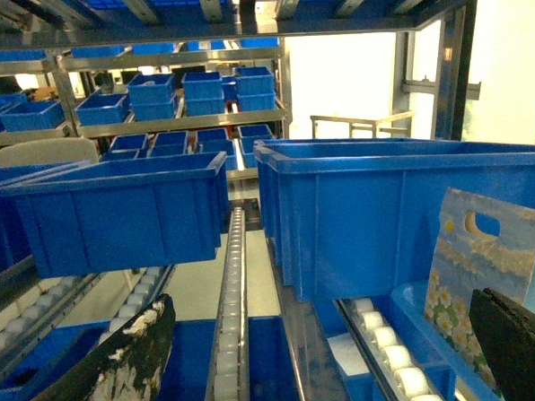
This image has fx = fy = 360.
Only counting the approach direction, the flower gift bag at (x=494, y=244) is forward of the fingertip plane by seven inches.
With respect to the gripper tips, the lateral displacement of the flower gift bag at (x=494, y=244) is six inches right.
